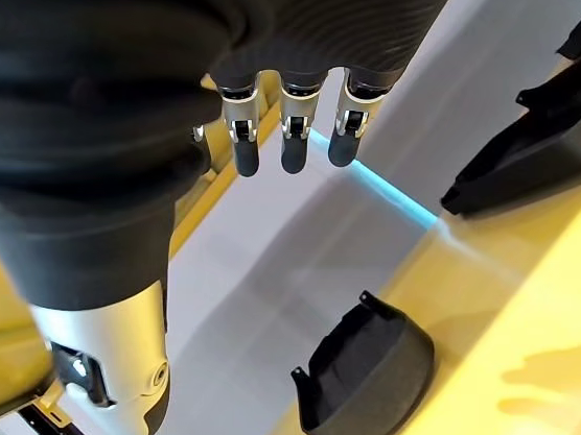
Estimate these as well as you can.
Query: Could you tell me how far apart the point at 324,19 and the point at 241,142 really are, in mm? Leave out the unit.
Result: 108
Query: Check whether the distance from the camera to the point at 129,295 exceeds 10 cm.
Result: no
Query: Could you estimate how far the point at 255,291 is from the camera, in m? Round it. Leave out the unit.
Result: 0.86
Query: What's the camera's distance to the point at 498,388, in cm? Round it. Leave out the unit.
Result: 17
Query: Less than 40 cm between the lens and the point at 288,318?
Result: no
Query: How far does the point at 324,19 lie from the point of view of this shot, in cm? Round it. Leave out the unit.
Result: 7
